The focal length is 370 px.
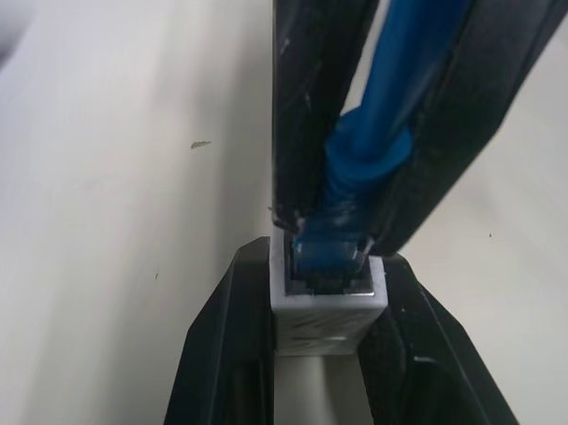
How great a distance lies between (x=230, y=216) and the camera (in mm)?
114

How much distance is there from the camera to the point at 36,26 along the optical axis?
155 mm

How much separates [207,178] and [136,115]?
0.040m

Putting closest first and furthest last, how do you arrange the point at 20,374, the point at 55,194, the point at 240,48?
the point at 20,374 < the point at 55,194 < the point at 240,48

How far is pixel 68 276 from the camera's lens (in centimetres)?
10.1

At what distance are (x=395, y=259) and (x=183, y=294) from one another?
56mm

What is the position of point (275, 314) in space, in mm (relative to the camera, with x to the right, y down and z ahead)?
(-2, 18, 66)

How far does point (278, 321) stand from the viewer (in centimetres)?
6.9

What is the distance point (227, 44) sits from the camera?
0.158 metres

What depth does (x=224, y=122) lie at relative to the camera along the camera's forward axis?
5.29 inches

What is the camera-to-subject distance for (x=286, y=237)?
70 millimetres

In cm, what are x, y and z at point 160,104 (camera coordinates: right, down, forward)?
(-4.6, -4.1, 13.7)

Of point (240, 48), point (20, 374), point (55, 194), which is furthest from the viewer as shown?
point (240, 48)

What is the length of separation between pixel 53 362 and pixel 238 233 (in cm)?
5.7

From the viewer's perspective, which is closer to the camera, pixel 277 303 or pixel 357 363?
pixel 277 303

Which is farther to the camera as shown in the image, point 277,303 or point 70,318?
point 70,318

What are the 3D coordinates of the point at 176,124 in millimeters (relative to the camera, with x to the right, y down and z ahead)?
(-39, -32, 133)

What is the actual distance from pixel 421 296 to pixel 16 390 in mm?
95

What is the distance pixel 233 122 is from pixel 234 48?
0.044 metres

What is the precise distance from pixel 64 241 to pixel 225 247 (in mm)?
47

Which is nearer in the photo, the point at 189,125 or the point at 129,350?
the point at 129,350

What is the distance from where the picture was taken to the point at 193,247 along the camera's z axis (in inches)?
4.22

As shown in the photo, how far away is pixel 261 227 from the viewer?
11.2cm
